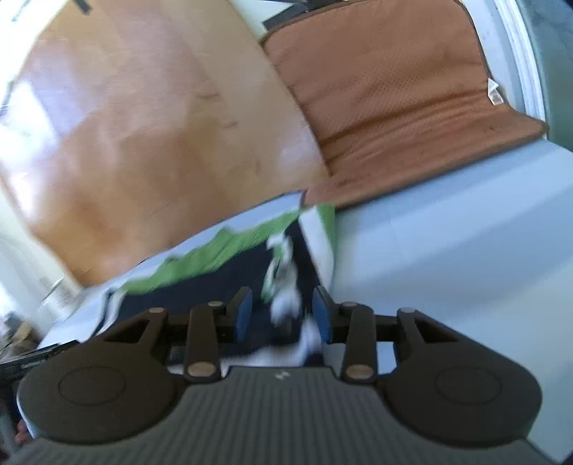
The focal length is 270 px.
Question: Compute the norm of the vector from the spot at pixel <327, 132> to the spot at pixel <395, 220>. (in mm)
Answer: 203 mm

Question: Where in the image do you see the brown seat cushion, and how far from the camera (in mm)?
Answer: <405, 96>, 314 mm

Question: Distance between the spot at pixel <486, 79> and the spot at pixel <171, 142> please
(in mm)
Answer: 536 mm

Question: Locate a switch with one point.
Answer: This photo doesn't show any switch.

